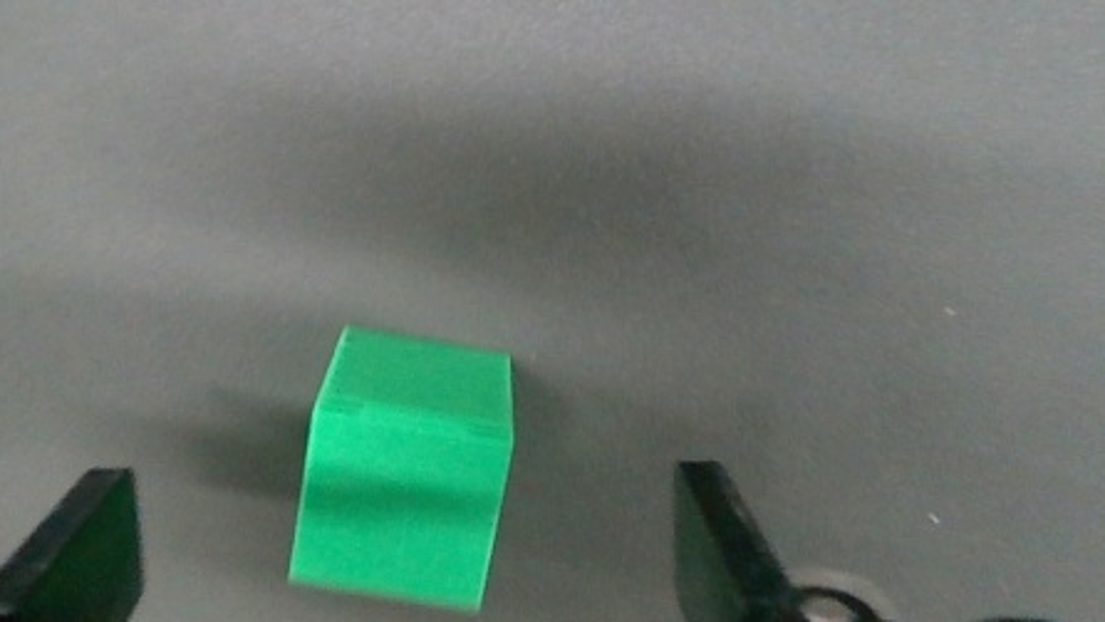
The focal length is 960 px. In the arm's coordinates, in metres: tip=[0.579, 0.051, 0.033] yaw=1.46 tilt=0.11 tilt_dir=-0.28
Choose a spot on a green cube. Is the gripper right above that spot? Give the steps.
Green cube: at (400, 467)
Spot straight below the gripper: (410, 531)
Offset right in the image ≈ -0.001 m
Offset up in the image ≈ 0.013 m
Image right, in the arm's axes = (cos(yaw), sin(yaw)) = (cos(1.46), sin(1.46)) = (0.111, 0.994)
Image up, in the arm's axes = (-sin(yaw), cos(yaw)) = (-0.994, 0.111)
Move = offset right × image right + offset up × image up = -0.001 × (0.111, 0.994) + 0.013 × (-0.994, 0.111) = (-0.013, 0.000) m
New position = tip + move = (0.579, 0.051) + (-0.013, 0.000) = (0.566, 0.051) m
Length of the move = √((-0.013)² + 0.000²) = 0.013 m
Lined up (within 0.02 m)? 0.013 < 0.02, so yes
